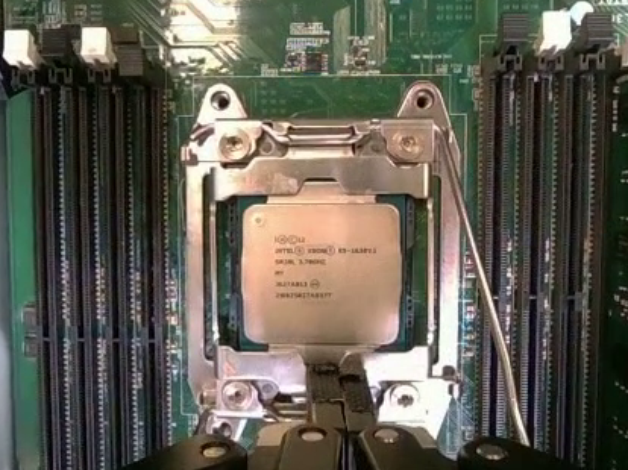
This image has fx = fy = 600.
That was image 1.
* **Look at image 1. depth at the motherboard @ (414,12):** 162 mm
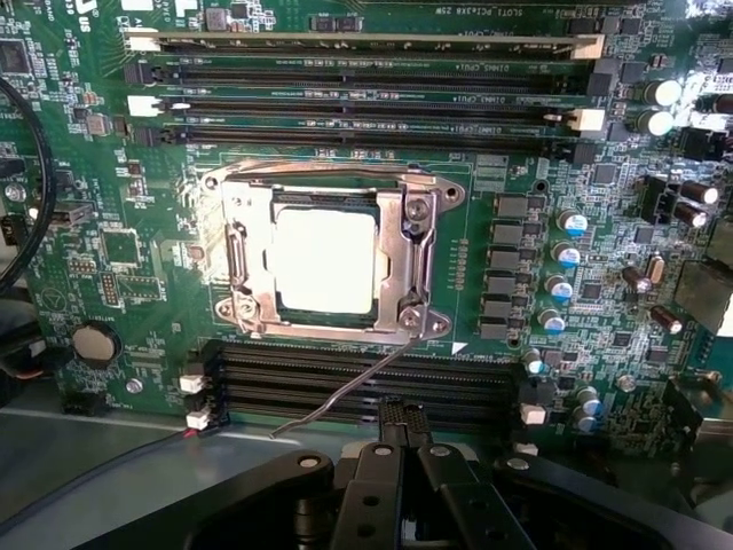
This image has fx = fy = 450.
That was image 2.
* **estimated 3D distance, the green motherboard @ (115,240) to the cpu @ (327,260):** 95 mm
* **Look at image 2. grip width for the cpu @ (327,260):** 43 mm
